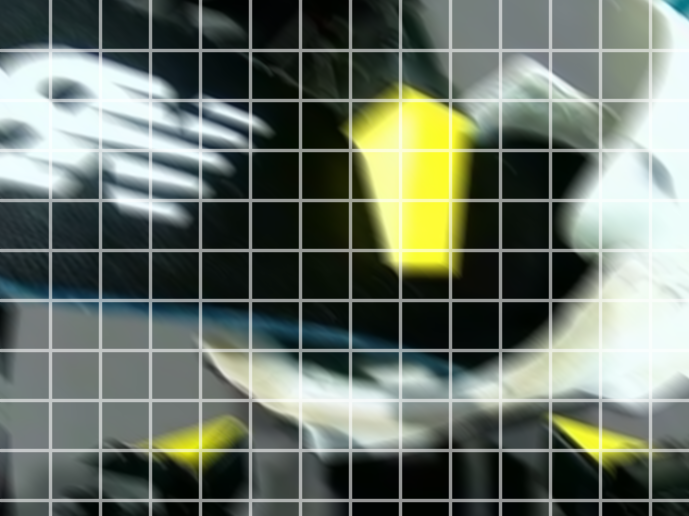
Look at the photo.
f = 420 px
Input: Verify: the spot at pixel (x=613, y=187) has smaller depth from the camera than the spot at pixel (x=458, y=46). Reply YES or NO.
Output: YES.
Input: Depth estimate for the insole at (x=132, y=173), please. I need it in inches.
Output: 2.4
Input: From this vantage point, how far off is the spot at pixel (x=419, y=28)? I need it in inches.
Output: 4.0
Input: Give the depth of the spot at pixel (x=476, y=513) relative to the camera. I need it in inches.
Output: 6.2
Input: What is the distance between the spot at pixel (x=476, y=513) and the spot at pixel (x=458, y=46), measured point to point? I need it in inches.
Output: 12.5
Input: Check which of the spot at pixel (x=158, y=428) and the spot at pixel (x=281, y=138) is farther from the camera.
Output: spot at pixel (x=158, y=428)
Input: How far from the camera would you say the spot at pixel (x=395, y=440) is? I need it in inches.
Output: 6.6
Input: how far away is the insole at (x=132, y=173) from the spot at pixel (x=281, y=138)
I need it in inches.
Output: 1.3
